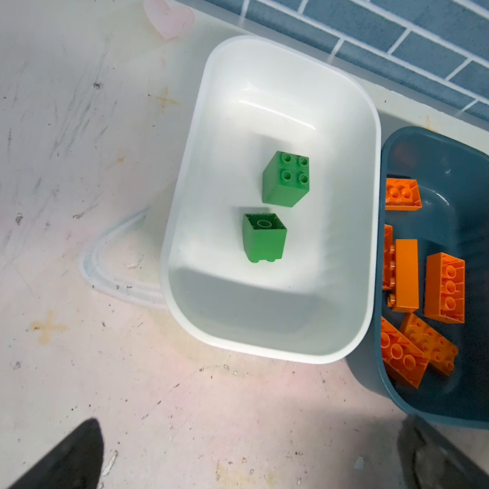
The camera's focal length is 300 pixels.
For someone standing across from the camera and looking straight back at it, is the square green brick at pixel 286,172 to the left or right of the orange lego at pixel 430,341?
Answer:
right
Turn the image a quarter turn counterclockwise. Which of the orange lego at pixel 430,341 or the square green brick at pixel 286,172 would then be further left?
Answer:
the square green brick
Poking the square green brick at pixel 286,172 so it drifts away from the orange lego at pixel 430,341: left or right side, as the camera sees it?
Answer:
right
